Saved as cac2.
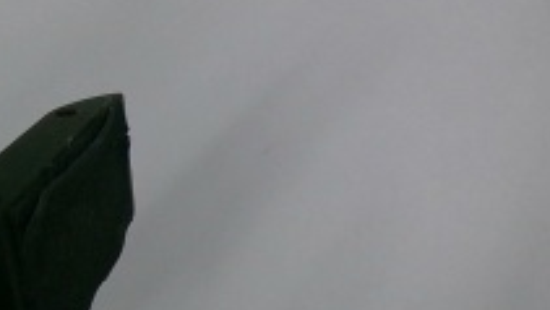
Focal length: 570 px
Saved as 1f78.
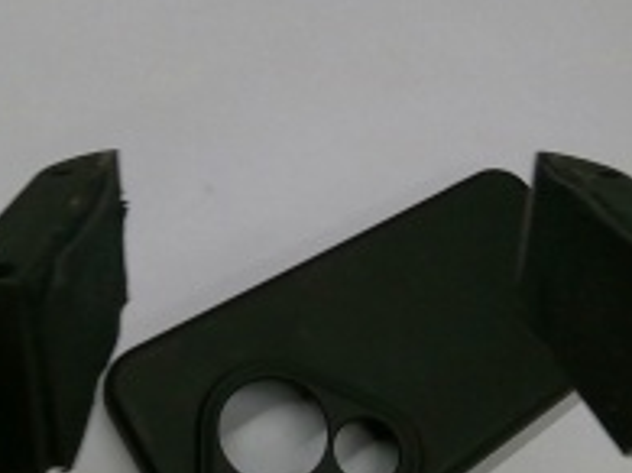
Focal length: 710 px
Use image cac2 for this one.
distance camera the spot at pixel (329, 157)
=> Relative to the camera, the spot at pixel (329, 157) sits at a depth of 0.250 m.
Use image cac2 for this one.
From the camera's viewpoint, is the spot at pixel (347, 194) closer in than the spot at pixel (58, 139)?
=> No
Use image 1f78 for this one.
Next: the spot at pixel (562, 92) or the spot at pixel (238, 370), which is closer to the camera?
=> When the spot at pixel (562, 92) and the spot at pixel (238, 370) are compared by distance to the camera, the closer is the spot at pixel (238, 370).
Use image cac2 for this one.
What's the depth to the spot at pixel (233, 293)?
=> The range from the camera to the spot at pixel (233, 293) is 0.226 m.
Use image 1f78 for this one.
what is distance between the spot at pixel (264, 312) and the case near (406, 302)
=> The real-world distance between the spot at pixel (264, 312) and the case near (406, 302) is approximately 0.045 m.
